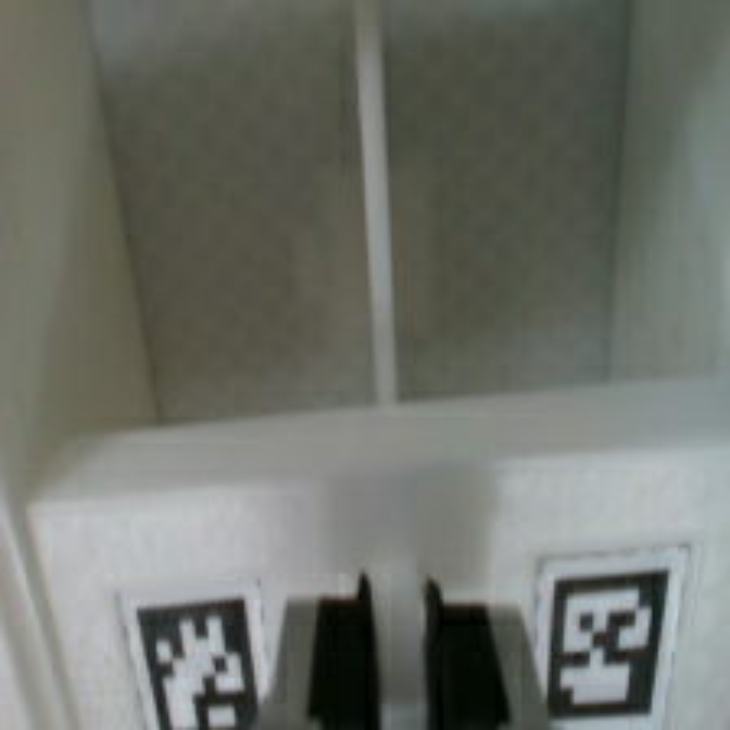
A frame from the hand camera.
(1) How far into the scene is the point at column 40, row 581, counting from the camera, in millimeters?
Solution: 91 mm
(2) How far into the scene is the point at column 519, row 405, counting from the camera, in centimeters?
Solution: 8.9 cm
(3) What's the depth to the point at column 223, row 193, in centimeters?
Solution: 12.7 cm
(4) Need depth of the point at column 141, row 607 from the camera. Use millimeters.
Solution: 93 mm
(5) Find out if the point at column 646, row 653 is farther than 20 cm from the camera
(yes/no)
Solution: no
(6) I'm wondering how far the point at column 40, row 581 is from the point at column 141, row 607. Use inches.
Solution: 0.7 in
